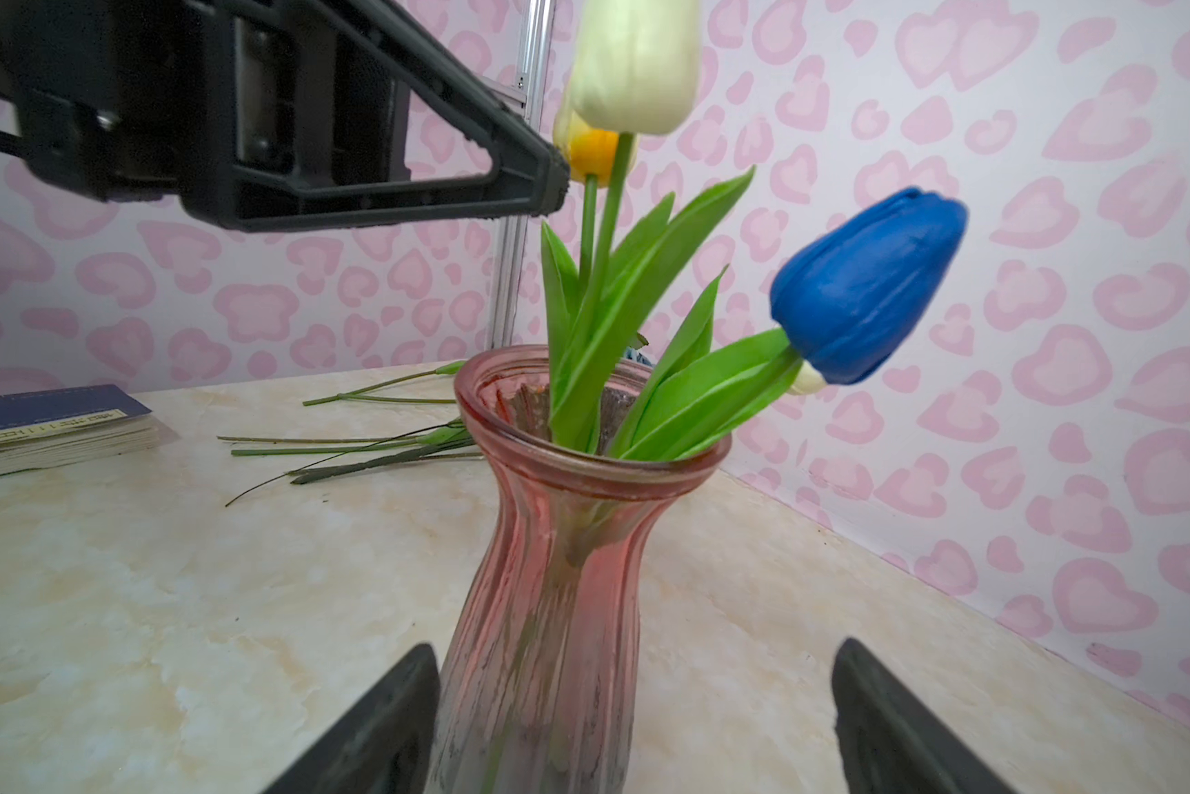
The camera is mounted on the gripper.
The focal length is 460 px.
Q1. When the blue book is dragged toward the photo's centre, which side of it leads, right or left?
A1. Right.

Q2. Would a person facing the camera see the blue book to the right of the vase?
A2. Yes.

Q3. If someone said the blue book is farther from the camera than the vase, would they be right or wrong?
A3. Right.

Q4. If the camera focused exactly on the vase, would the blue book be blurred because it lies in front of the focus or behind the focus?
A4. Behind the focus.

